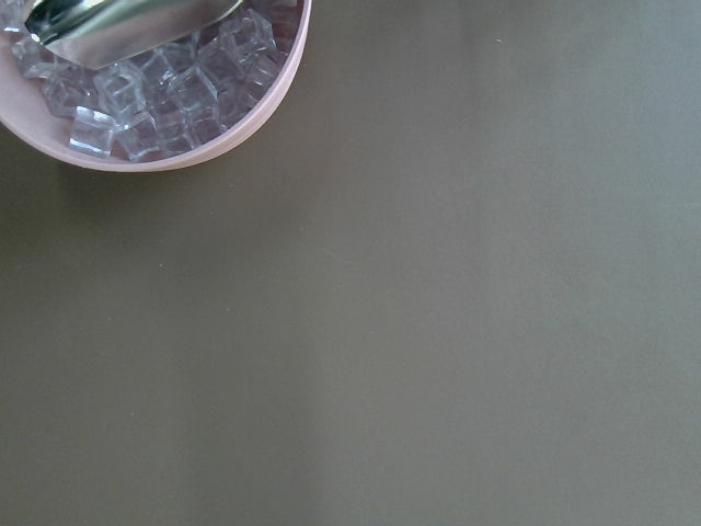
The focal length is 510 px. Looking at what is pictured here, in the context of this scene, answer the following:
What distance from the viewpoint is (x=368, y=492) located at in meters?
0.35

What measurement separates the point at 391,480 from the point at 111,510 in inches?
7.96

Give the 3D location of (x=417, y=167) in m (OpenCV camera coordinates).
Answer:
(0.046, -0.066, 0.355)

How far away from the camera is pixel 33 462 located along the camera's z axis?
36.5cm

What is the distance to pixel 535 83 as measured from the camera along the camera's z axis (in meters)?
0.35

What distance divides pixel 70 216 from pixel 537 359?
34.7 cm

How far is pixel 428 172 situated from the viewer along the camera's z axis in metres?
0.35

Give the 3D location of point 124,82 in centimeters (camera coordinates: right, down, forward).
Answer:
(-13.7, -10.7, 30.4)

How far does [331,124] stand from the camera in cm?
35.9

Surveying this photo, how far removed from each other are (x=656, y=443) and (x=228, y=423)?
29.6cm

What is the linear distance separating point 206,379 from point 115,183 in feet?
0.51

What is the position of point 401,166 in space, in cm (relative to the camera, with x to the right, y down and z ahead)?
(3.5, -6.7, 35.6)

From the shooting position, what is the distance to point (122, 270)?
36.5cm

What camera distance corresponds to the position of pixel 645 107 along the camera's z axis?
0.35 m

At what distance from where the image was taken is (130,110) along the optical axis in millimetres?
309

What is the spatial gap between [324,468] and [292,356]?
0.08 metres

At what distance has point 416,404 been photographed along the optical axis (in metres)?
0.35

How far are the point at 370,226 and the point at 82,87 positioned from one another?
0.20 metres
